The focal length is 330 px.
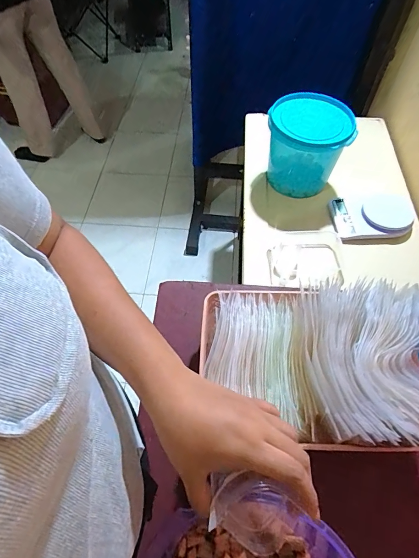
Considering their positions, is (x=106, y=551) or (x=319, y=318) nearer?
(x=106, y=551)

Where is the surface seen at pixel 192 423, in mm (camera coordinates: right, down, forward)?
(-13, 113, 255)

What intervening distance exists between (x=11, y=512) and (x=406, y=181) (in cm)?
127.8

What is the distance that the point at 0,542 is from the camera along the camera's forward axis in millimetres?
128

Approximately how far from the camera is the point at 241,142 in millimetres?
1357

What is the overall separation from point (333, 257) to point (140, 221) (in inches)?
47.47

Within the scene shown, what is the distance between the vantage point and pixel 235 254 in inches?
62.04

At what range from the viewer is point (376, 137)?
107.3 cm

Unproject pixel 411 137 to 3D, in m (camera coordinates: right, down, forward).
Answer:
(0.578, -0.404, 0.931)

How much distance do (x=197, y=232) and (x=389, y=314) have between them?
50.35 inches

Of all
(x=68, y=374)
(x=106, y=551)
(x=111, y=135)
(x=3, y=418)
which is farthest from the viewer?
(x=111, y=135)

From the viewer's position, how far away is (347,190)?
1.32 m

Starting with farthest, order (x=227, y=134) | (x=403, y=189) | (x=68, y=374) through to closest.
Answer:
(x=227, y=134) > (x=403, y=189) > (x=68, y=374)

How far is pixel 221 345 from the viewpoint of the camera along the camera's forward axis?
49.3 centimetres

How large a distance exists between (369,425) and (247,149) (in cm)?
114.0

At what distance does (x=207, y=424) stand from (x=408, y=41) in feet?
3.75

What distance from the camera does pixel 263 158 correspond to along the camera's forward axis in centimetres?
125.1

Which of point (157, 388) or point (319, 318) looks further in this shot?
point (319, 318)

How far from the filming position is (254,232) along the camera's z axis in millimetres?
852

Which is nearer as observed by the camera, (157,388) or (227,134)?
(157,388)

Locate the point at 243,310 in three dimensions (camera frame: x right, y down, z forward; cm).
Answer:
(5.2, 4.9, 50.5)

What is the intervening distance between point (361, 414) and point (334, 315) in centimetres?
12.8

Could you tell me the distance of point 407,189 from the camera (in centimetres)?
111.2
